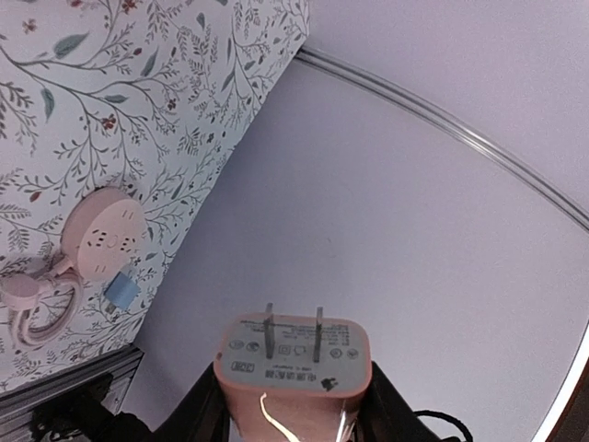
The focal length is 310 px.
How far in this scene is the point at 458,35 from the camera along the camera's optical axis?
38.5 centimetres

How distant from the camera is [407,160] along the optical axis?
23.68 inches

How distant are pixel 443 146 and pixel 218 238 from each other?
0.500 m

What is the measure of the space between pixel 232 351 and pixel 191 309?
0.552 meters

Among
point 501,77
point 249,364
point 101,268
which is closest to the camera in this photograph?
point 249,364

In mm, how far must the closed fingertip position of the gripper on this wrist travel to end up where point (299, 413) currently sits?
18

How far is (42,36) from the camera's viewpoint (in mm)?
137

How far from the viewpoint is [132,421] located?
1.183ft

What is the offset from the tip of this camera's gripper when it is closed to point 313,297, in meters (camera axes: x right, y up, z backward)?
(0.040, -0.100, -0.479)

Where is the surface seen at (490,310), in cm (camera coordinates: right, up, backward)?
(41.3, -19.6, -54.2)

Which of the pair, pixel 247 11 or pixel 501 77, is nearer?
pixel 247 11

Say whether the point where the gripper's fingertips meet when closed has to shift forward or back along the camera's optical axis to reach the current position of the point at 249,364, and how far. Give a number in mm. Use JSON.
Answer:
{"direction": "back", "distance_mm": 18}

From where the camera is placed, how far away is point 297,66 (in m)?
0.646

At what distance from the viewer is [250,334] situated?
8.1cm

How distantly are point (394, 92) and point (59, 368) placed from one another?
764 mm

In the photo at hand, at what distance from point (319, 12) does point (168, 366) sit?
2.488 feet

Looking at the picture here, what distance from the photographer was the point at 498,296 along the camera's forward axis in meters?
0.546

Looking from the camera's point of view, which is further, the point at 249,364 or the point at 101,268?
the point at 101,268

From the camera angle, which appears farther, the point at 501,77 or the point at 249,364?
the point at 501,77

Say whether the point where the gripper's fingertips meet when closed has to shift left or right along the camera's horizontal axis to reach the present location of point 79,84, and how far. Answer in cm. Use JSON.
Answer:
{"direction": "left", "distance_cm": 16.5}

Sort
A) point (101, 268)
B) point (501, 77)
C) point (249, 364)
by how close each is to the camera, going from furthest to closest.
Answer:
point (501, 77), point (101, 268), point (249, 364)

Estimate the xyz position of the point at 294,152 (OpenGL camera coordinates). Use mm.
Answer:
(6, 127, -617)

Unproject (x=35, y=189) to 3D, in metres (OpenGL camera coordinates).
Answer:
(-0.206, 0.022, -0.194)

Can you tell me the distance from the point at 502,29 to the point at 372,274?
475 millimetres

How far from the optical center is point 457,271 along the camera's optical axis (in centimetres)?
56.1

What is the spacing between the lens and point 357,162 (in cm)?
60.6

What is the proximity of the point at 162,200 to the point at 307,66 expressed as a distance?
446mm
